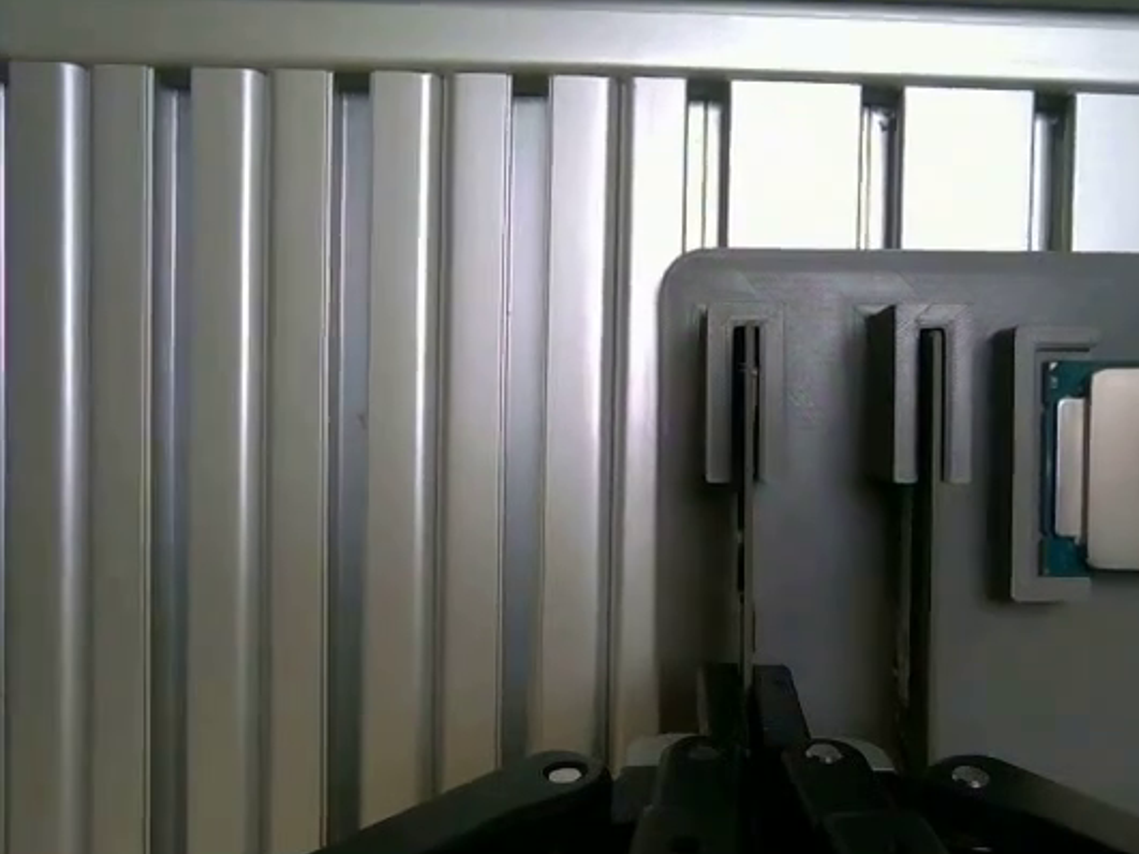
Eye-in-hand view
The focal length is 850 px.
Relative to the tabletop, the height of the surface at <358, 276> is 0.0 inches.
